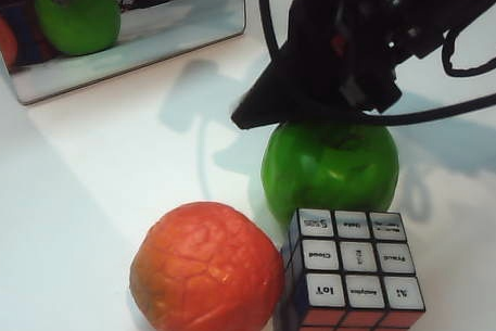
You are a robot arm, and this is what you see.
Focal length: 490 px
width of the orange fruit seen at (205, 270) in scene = 69 millimetres
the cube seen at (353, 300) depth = 226 millimetres
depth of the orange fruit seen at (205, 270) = 211 millimetres
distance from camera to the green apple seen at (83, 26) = 335 millimetres
